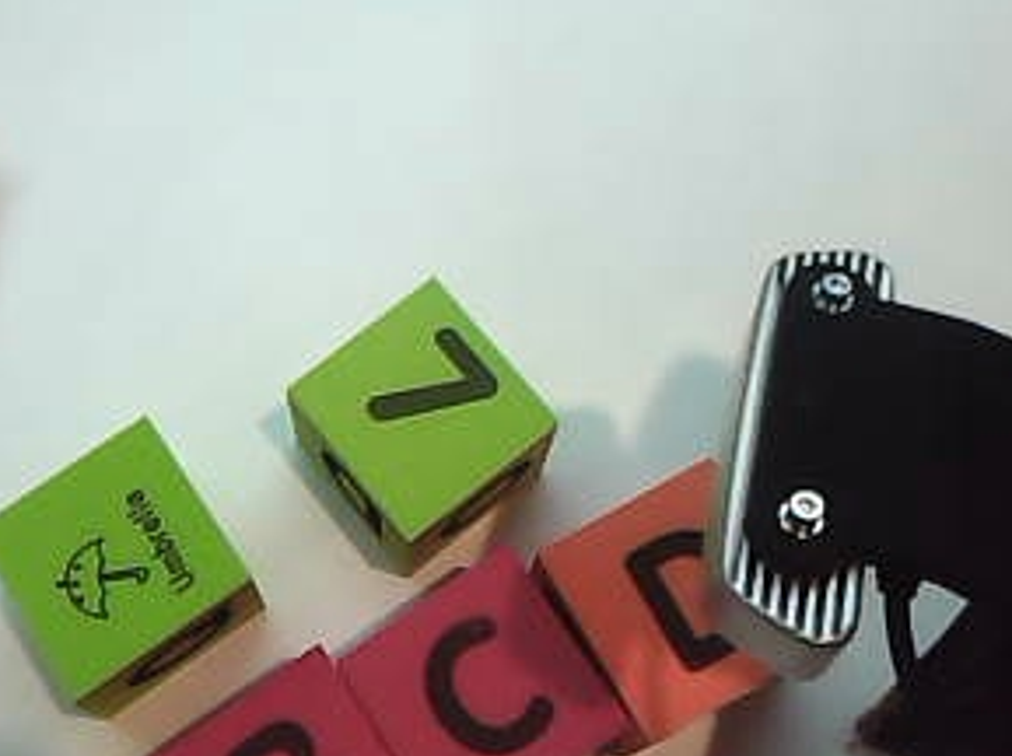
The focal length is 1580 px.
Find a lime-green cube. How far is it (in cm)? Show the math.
Location: (421, 421)
Opposite edges: (354, 339), (487, 506)
Apparent size = sqrt((487 - 354)**2 + (506 - 339)**2) = 213 px
Actual size ~ 5.4 cm
Distance = focal length * actual size / apparent size = 1580 * 5.4 / 213 = 40.1 cm
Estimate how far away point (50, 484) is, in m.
0.399
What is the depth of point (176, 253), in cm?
47.4
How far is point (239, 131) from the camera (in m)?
0.488
